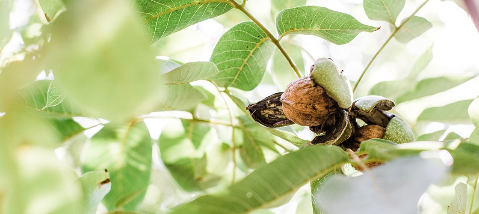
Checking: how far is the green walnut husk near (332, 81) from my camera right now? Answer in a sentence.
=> The green walnut husk near (332, 81) sits about 0.258 m away.
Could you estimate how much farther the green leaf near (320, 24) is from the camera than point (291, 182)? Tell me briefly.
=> 0.077 m, approximately.
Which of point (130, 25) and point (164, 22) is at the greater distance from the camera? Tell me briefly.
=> Point (164, 22), by depth.
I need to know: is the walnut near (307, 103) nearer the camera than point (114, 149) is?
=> yes
